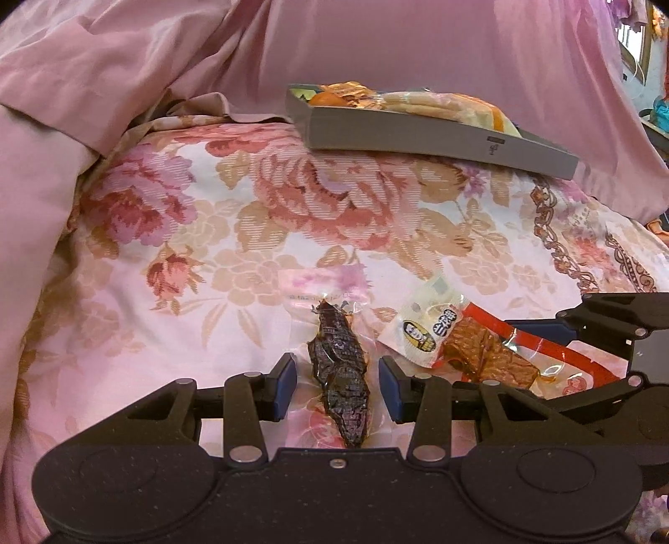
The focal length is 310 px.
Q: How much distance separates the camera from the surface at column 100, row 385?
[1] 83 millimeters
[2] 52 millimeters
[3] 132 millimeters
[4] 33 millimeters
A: [3]
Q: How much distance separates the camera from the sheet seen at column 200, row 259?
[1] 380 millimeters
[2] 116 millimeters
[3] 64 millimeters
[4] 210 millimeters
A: [4]
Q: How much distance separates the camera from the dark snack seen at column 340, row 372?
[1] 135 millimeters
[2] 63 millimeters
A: [1]
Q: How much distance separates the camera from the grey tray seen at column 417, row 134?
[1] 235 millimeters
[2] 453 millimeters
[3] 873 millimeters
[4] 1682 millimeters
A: [1]
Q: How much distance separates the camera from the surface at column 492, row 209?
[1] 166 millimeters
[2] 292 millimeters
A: [2]
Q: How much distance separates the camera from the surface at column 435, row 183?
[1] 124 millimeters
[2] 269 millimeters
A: [2]
